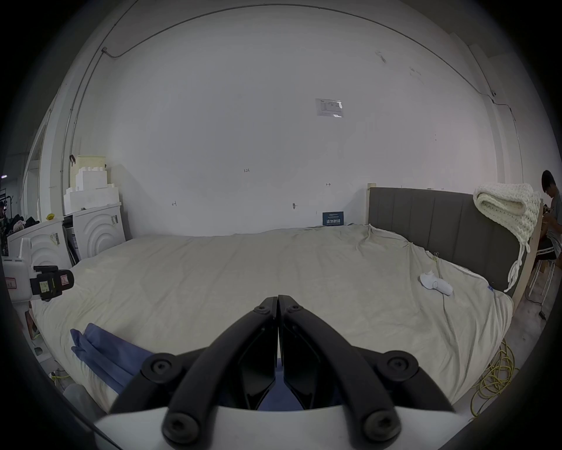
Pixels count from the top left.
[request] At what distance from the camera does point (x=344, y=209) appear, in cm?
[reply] About 125.5 cm
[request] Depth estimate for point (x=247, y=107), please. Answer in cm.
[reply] About 105.1 cm
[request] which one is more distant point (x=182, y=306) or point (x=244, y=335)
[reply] Point (x=182, y=306)
